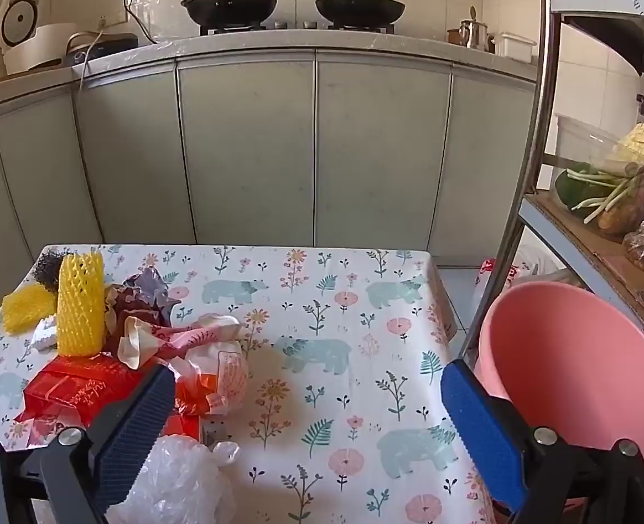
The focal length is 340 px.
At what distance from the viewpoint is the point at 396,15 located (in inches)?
36.51

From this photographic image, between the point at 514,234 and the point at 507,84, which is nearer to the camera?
the point at 514,234

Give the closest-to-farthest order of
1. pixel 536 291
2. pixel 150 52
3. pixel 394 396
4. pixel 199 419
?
pixel 199 419
pixel 394 396
pixel 536 291
pixel 150 52

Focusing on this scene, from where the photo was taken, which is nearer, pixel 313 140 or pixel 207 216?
pixel 313 140

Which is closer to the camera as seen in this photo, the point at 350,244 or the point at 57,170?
the point at 57,170

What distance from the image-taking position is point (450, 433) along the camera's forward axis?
20.0 cm

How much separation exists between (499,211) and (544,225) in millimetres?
660

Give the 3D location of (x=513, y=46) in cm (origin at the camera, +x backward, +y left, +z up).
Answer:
(-74.6, -57.7, 64.0)

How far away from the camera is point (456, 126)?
0.915 m

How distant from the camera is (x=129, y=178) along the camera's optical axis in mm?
948

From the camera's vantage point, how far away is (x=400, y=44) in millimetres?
774

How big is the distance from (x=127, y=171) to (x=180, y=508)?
3.509 ft

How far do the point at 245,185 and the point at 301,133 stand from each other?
9.17 inches

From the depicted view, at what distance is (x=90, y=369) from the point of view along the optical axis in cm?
18.6

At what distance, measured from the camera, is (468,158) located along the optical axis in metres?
0.970

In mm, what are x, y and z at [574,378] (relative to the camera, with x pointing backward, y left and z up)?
(-304, -300, -135)

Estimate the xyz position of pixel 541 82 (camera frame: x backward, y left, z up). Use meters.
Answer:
(-0.435, -0.379, 0.307)

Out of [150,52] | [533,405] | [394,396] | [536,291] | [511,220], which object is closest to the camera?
[394,396]

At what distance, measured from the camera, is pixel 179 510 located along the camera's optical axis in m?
0.117

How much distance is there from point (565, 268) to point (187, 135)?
3.357 ft

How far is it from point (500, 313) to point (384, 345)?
10.8 centimetres

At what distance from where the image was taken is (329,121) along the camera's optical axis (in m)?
0.905

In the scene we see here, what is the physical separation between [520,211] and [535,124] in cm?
16.5
